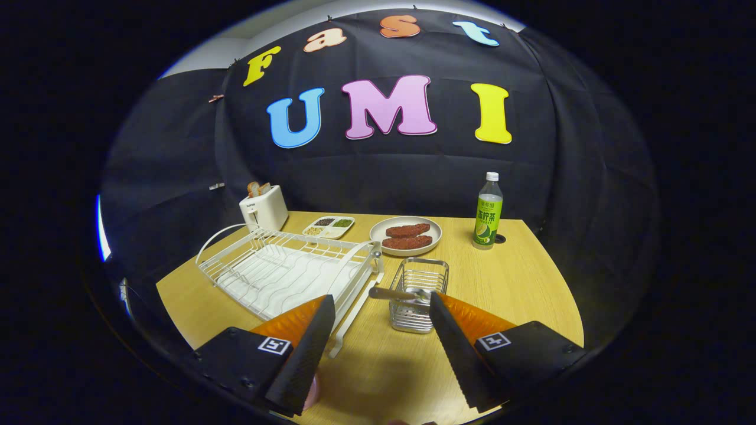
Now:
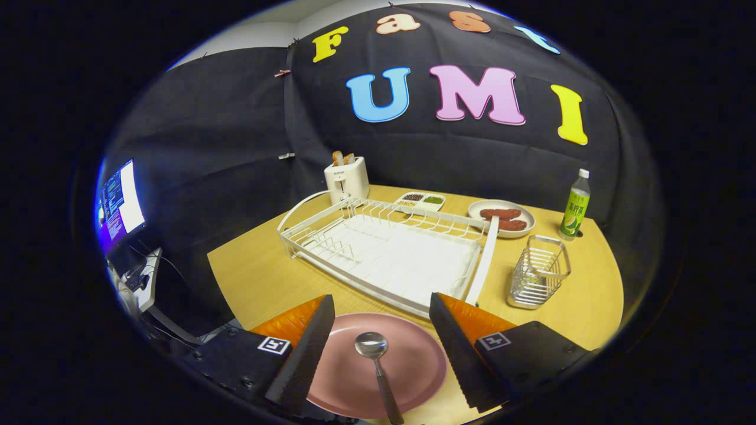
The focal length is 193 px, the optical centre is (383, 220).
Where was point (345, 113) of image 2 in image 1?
[266, 140]
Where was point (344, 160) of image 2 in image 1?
[259, 191]
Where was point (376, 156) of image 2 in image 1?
[293, 182]
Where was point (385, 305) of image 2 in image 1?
hidden
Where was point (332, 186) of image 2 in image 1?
[247, 218]
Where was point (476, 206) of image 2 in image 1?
[382, 225]
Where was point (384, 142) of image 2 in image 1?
[299, 168]
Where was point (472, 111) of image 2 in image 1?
[380, 127]
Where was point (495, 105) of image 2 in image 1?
[404, 117]
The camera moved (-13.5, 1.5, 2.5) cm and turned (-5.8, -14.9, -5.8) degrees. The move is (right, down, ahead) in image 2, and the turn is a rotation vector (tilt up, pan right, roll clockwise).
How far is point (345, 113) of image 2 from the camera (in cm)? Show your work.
Same point in image 1: (266, 140)
Lens distortion: too large to triangulate
Estimated depth ≈ 76.3 cm
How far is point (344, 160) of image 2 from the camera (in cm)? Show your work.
Same point in image 1: (259, 191)
Lens distortion: too large to triangulate
Estimated depth ≈ 63.5 cm
